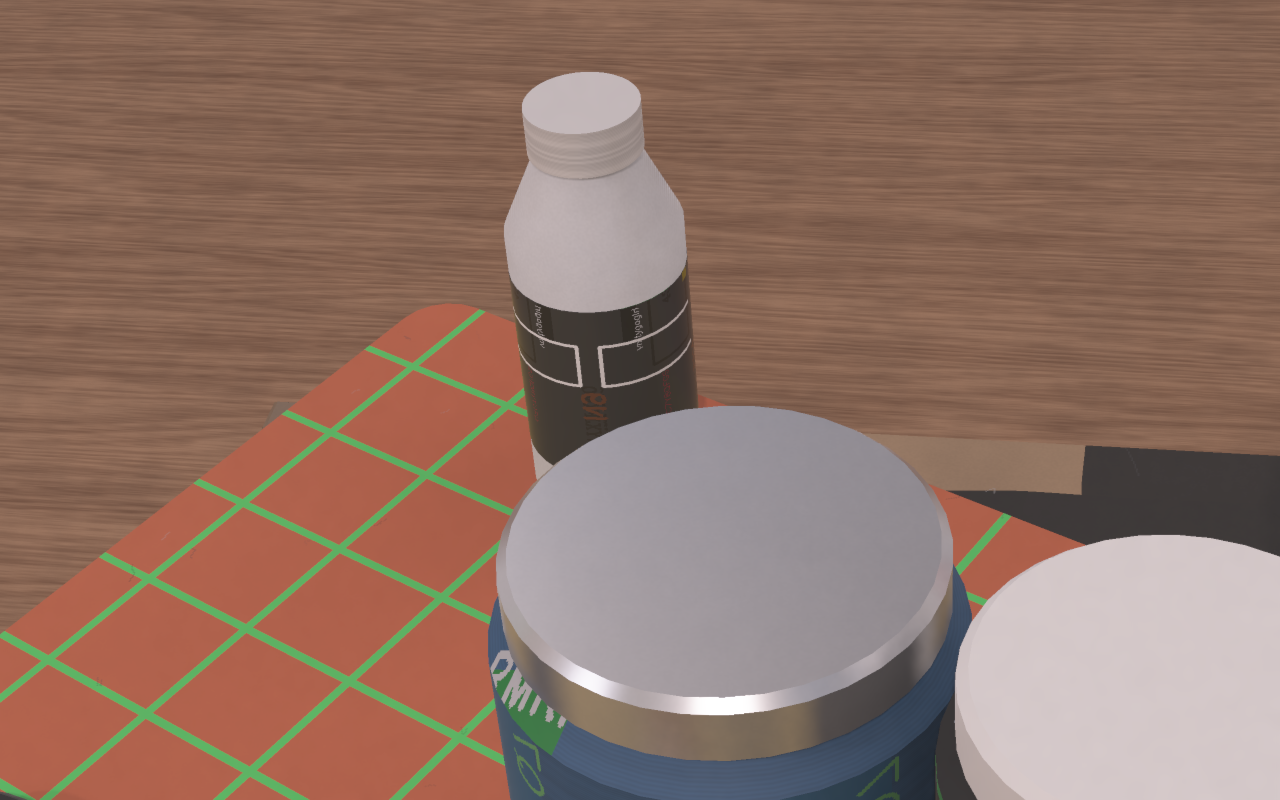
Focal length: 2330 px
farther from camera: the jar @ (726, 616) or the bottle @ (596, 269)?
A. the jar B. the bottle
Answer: B
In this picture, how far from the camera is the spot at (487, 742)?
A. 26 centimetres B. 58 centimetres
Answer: B
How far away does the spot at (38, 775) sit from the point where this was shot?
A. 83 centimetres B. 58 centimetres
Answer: B
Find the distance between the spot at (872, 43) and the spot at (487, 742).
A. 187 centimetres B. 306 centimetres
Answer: A
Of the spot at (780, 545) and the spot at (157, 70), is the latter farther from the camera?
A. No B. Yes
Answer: B
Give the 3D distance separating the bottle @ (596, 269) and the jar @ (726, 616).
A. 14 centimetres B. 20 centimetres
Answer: B
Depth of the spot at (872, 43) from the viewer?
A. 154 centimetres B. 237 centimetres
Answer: B
